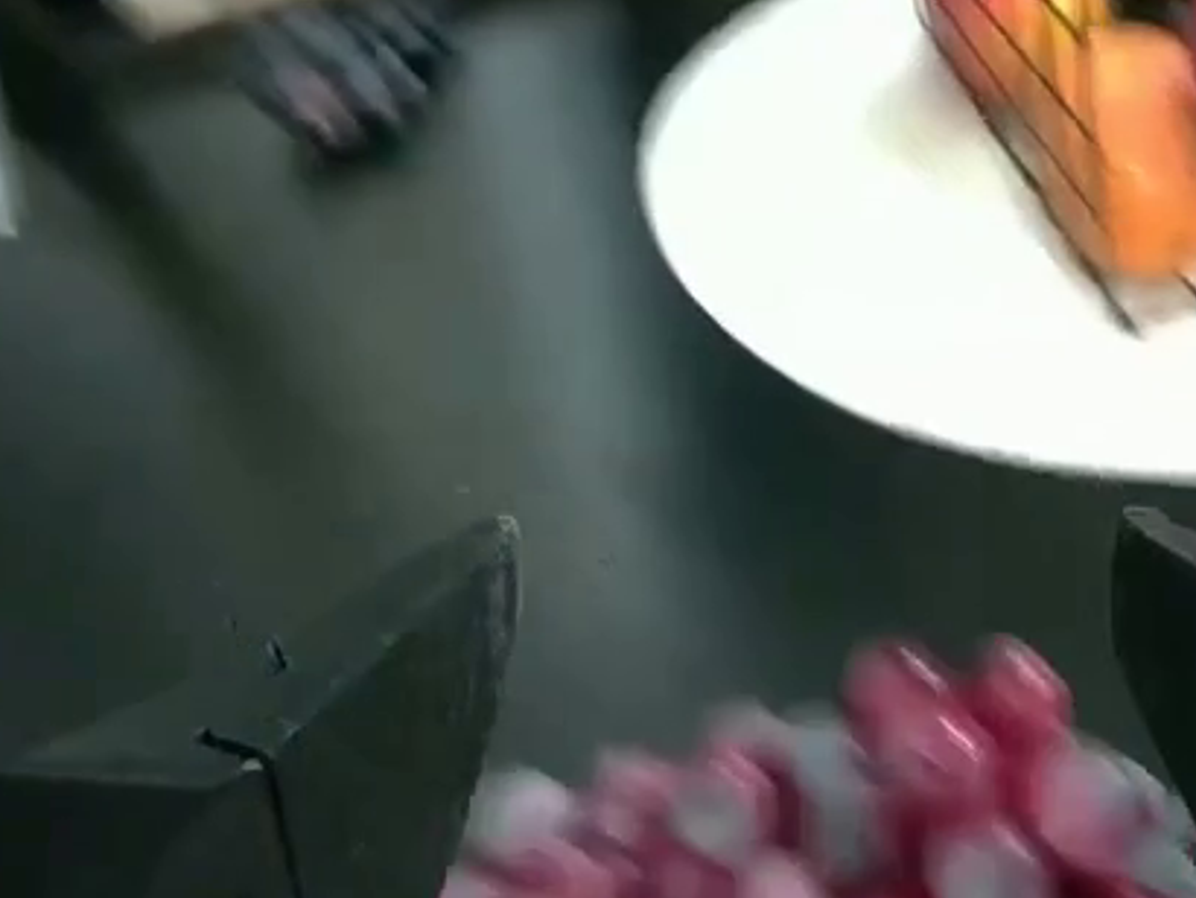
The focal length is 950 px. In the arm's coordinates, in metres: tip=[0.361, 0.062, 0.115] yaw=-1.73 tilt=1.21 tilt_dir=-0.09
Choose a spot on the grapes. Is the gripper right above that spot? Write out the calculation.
Grapes: pixel (905, 809)
Going straight down, the gripper lands at: (887, 810)
Offset right in the picture ~ 0.003 m
Offset up in the picture ~ 0.000 m
Picture right, in the arm's axes = (cos(yaw), sin(yaw)) = (cos(-1.73), sin(-1.73)) = (-0.159, -0.987)
Picture up, in the arm's axes = (-sin(yaw), cos(yaw)) = (0.987, -0.159)
Move = offset right * picture right + offset up * picture up = 0.003 * (-0.159, -0.987) + 0.000 * (0.987, -0.159) = (0.000, -0.003) m
Target = tip + move = (0.361, 0.062) + (0.000, -0.003) = (0.361, 0.059) m
Distance to move = sqrt(0.000**2 + (-0.003)**2) = 0.003 m
Lined up (within 0.02 m)? 0.003 < 0.02, so yes
